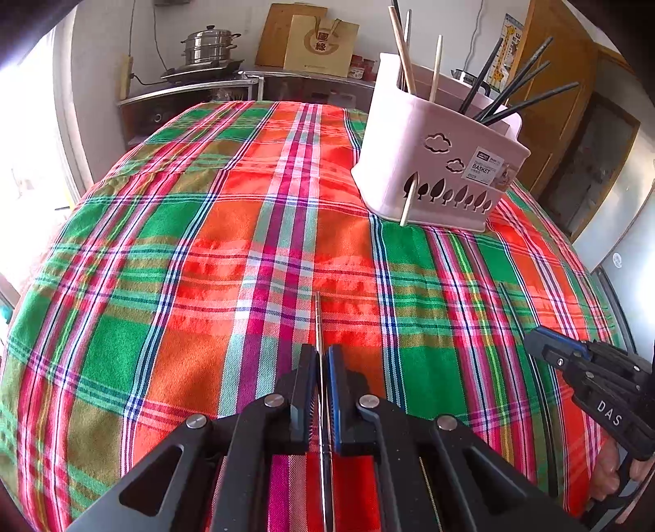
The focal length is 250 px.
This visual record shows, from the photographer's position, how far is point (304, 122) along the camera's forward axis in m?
0.341

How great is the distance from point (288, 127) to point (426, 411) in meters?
0.378

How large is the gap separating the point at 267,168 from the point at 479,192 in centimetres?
20.8

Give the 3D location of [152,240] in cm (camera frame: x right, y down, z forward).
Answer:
(-12.6, -3.4, 15.0)

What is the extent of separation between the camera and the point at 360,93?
1.099 metres

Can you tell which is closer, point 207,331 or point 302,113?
point 207,331

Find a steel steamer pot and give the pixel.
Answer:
(211,45)

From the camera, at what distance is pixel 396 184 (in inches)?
7.42

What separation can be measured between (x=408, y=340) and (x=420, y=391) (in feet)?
0.103

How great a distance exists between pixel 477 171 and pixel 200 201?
0.779 ft

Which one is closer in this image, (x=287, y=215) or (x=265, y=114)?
(x=287, y=215)

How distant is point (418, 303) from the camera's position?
158mm

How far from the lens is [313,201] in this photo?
0.198 m

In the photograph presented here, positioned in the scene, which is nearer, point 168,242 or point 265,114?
point 168,242

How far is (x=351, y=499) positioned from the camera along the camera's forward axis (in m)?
0.085

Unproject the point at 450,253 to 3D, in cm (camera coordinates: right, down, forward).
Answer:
(10.8, -2.9, 19.6)

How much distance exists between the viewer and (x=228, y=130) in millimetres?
286

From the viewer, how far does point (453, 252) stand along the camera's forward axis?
197 millimetres
